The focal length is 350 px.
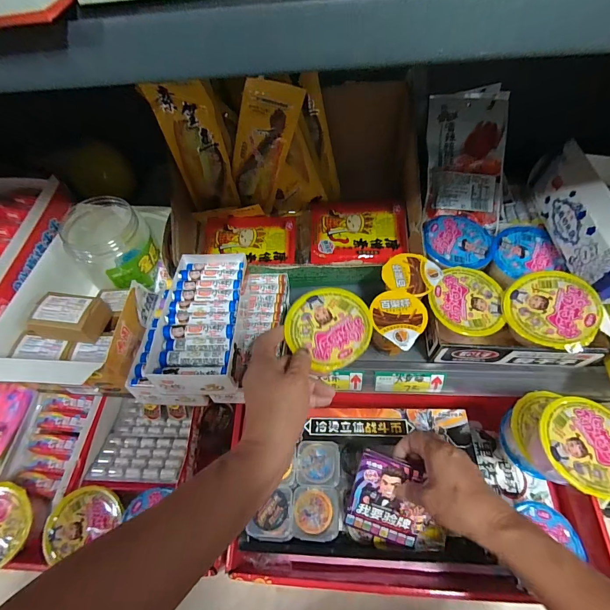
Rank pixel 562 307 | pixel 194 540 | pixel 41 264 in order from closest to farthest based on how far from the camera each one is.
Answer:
pixel 194 540
pixel 562 307
pixel 41 264

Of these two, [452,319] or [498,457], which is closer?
[452,319]

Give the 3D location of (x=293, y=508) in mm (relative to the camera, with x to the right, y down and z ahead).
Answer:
(-14, 252, 429)

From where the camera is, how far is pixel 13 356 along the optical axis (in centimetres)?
38.9

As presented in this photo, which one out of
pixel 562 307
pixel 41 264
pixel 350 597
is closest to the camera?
pixel 562 307

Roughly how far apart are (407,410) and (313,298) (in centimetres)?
22.3

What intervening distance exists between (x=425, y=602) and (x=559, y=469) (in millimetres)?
280

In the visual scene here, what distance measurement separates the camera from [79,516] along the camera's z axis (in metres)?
0.437

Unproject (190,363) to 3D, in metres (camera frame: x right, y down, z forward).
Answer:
(-0.120, 0.061, 0.361)

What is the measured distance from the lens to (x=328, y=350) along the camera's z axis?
0.364 metres

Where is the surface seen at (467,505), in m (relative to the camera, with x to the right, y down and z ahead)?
(0.154, 0.190, 0.328)

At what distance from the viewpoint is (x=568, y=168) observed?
443 mm

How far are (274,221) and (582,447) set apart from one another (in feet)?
1.543

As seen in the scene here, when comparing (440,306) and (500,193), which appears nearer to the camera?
(440,306)

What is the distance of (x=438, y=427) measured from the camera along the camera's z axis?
1.532 feet

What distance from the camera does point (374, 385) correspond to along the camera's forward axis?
45.3 cm

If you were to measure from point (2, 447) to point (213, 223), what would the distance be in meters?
0.438

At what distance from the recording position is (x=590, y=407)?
367mm

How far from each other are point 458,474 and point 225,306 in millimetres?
298

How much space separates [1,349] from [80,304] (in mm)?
99

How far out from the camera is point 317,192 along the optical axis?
21.61 inches

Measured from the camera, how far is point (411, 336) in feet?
1.251
